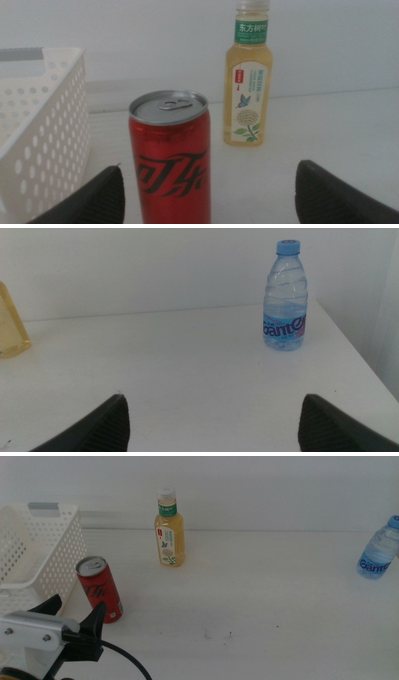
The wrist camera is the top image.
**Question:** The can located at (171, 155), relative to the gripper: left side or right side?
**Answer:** left

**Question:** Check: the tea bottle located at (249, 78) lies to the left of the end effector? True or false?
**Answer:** False

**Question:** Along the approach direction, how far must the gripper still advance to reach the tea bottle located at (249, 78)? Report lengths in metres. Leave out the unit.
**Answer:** 0.239

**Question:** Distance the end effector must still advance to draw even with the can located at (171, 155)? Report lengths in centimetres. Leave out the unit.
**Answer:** 5.3

